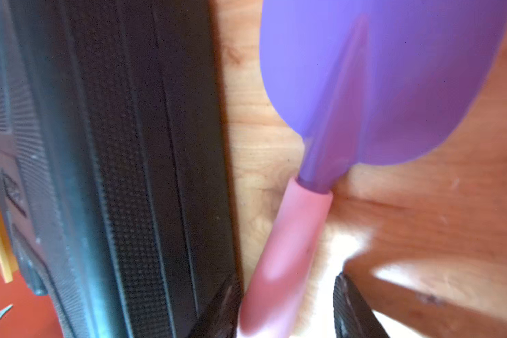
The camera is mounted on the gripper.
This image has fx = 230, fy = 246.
Counting only the direction the gripper points, the purple shovel is ahead of the jaw tips by 1.3 cm.
Lining the jaws up with the purple shovel requires a translation of 2.7 cm to the right and 8.8 cm up.
In the gripper's forward direction, the gap from the tips to the black case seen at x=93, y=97 measures 1.2 cm.
The off-center distance of the black case from the gripper centerline is 6.4 cm to the left.
The lateral offset of the pink handle from the gripper fingertips is 0.4 cm to the left.
Aiming the end effector at the pink handle requires, in the camera image, a move up.
